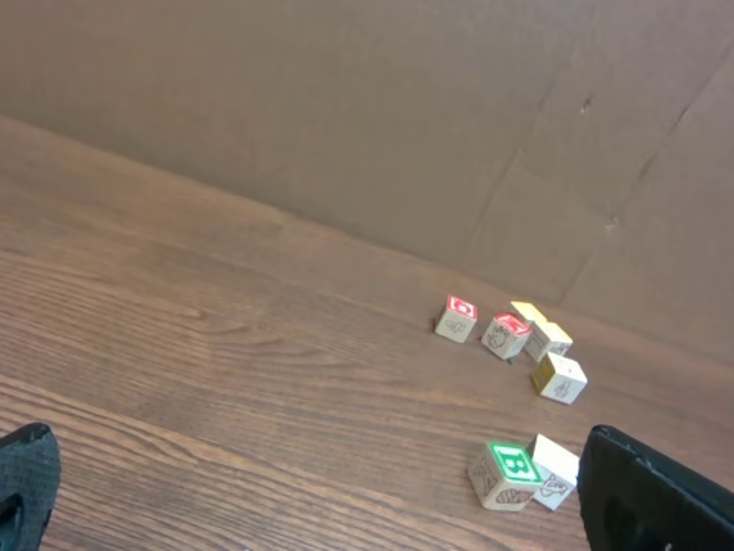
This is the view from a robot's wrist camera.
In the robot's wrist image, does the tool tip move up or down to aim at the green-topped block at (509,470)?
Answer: Down
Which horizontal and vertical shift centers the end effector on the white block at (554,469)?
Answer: Right by 16.0 cm, then down by 18.5 cm
